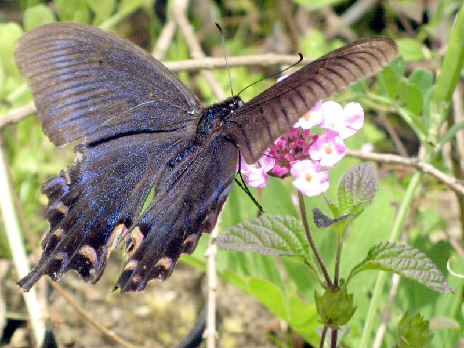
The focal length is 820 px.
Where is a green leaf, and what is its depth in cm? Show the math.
Location: (405, 265)
Endpoints: (368, 252), (453, 292)
Size in pixels = sqrt((453 - 368)^2 + (292 - 252)^2) = 94 px
Actual size: about 2.1 cm
Distance = focal length * actual size / size in pixels = 820 * 2.1 / 94 = 18.3 cm
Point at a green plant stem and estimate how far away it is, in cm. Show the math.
Location: (312, 240)
Endpoints: (297, 191), (330, 288)
Size in pixels = sqrt((330 - 297)^2 + (288 - 191)^2) = 102 px
Actual size: about 2.4 cm
Distance = focal length * actual size / size in pixels = 820 * 2.4 / 102 = 19.3 cm
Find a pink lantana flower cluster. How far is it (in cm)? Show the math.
Location: (308, 148)
Endpoints: (253, 186), (361, 108)
Size in pixels = sqrt((361 - 253)^2 + (186 - 108)^2) = 133 px
Actual size: about 3.3 cm
Distance = focal length * actual size / size in pixels = 820 * 3.3 / 133 = 20.3 cm
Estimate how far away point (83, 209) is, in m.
0.229
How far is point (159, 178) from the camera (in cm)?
23.3
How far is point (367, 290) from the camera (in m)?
0.241
